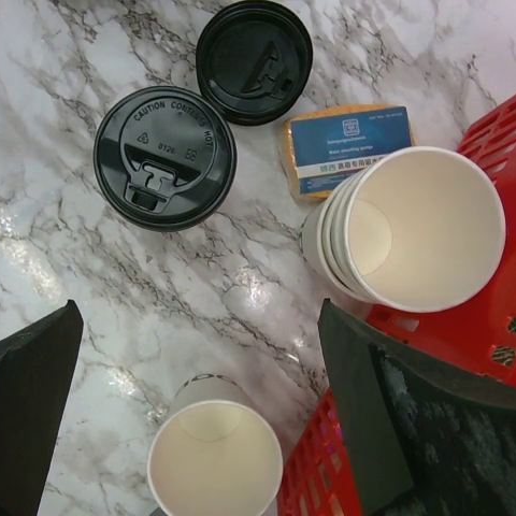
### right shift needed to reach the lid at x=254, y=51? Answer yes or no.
yes

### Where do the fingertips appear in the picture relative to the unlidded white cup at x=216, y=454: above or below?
In the picture, the fingertips are above the unlidded white cup at x=216, y=454.

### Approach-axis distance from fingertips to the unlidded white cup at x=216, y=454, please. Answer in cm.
2.3 centimetres ahead.

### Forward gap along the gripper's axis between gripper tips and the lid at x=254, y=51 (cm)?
Something like 27.0 centimetres.

